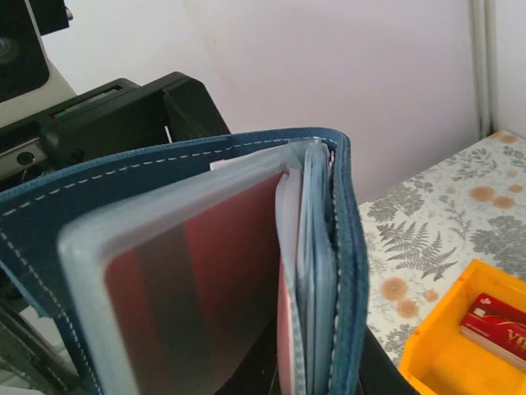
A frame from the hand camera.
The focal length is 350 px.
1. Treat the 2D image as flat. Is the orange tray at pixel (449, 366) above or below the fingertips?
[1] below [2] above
[1]
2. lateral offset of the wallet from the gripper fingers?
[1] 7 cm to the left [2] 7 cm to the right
[1]
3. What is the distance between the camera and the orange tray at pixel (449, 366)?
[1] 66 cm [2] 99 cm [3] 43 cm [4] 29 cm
[3]
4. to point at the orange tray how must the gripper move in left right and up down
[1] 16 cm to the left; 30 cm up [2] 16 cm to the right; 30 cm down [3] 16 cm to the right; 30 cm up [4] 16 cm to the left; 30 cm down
[2]
